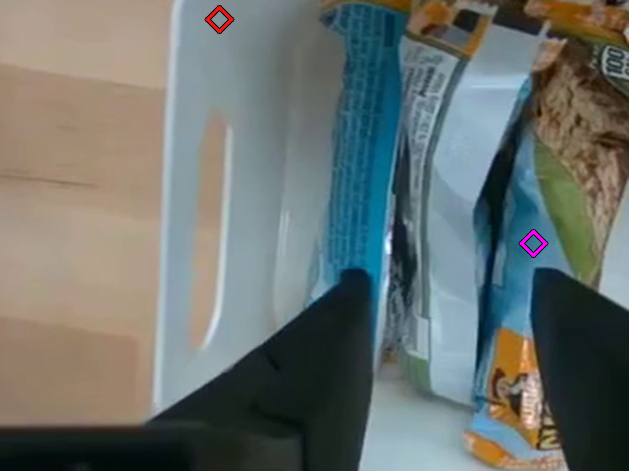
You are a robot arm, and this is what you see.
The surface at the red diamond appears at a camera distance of 12 centimetres.
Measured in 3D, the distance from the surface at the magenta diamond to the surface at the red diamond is 9 centimetres.
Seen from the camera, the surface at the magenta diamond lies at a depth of 15 centimetres.
